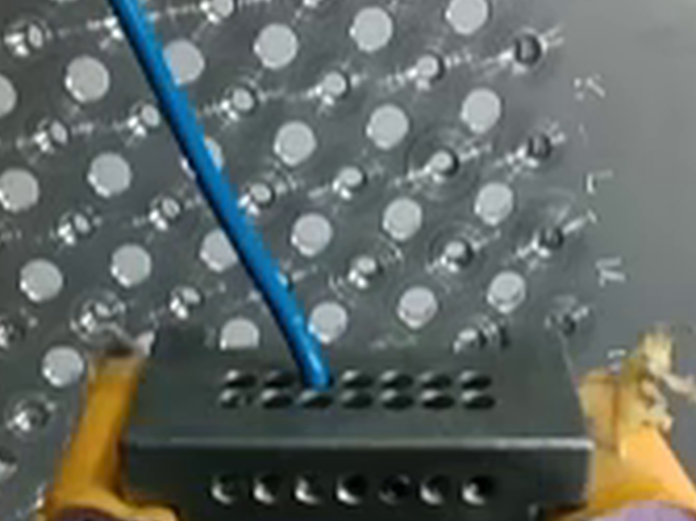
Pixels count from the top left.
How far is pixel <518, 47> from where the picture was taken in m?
0.263 m

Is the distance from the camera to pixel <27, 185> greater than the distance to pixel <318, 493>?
Yes

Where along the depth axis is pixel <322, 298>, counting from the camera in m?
0.275 m

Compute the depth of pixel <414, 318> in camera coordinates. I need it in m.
0.277 m

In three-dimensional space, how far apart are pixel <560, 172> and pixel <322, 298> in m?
0.058 m

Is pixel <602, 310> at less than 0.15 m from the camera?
No

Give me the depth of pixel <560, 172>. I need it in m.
0.269 m

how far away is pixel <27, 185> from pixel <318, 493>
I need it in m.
0.169 m

